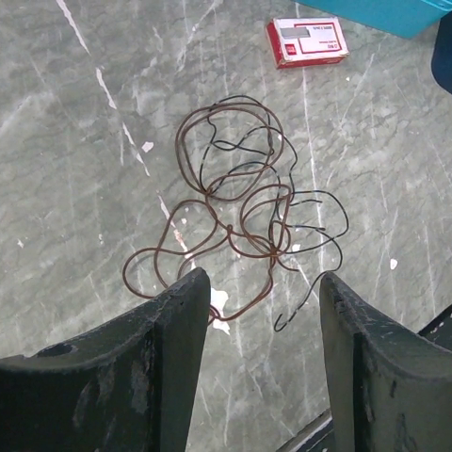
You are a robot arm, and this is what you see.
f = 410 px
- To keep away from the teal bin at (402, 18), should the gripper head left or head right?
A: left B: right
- A
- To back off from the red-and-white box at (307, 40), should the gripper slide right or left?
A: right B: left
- B
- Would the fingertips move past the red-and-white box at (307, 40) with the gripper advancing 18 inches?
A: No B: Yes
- B
